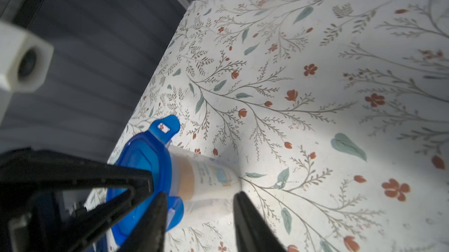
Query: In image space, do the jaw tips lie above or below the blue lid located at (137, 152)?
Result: below
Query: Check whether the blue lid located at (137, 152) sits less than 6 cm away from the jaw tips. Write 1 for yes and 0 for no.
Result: 0
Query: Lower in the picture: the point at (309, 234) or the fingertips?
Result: the point at (309, 234)
